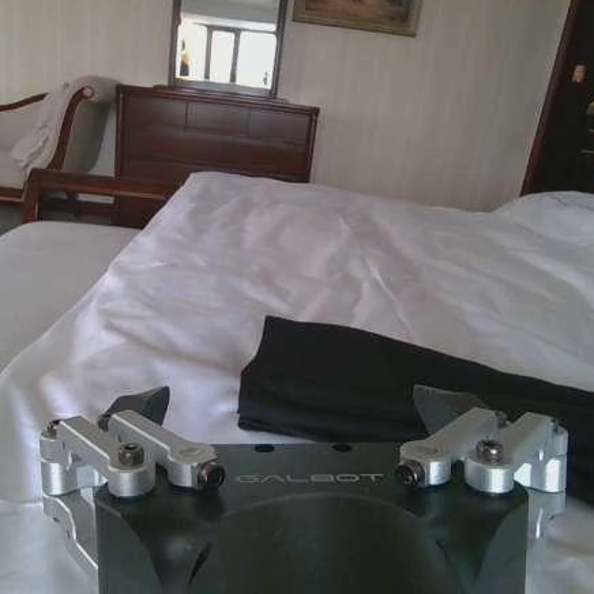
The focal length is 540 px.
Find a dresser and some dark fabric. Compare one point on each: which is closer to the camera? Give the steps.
Dresser: at (175, 131), depth ≈ 310.8 cm
Dark fabric: at (338, 406), depth ≈ 43.7 cm
Comparison: 43.7 < 310.8
Answer: dark fabric
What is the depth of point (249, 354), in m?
0.560
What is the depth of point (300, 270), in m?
0.844
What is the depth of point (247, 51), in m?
3.392
